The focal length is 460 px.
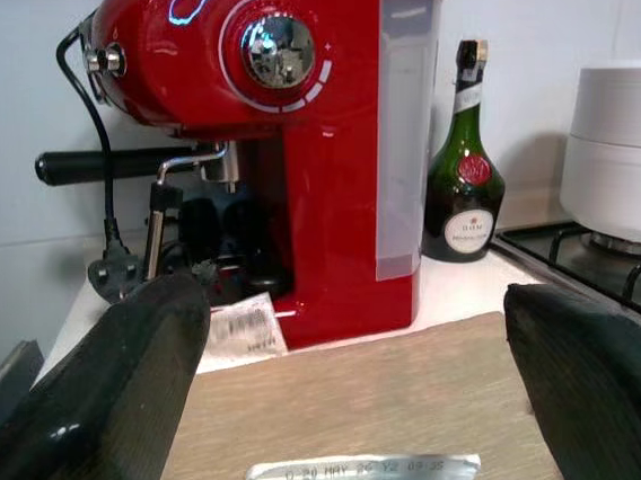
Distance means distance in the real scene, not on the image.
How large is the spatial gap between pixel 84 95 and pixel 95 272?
13.8 cm

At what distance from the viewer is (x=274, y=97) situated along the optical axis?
1.009ft

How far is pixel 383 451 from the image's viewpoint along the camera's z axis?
0.897 ft

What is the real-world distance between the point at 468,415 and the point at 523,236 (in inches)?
13.59

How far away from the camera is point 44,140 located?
1.553 ft

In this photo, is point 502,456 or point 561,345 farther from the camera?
point 502,456

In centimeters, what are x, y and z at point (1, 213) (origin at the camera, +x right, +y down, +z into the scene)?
(-33.6, -2.8, 48.4)

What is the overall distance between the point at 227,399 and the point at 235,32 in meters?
0.24

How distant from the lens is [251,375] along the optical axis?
1.116 feet

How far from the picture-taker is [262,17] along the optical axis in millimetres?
286

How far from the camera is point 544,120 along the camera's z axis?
634 mm

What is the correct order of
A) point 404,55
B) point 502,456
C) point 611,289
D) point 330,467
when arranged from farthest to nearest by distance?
point 611,289 > point 404,55 > point 502,456 > point 330,467

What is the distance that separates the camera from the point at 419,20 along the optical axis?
326mm

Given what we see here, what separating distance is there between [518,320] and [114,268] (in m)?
0.34

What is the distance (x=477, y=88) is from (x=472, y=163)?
0.08m

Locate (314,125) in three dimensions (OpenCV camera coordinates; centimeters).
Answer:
(-0.5, -8.0, 32.6)

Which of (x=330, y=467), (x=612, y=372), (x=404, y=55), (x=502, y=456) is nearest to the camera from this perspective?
(x=612, y=372)

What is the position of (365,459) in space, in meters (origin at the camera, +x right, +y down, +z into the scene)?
(0.021, 0.107, 0.222)

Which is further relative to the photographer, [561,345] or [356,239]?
[356,239]

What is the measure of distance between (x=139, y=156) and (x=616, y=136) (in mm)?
444

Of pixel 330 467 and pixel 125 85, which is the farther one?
pixel 125 85

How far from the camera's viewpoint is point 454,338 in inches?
15.24

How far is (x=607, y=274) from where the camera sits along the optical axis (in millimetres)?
472
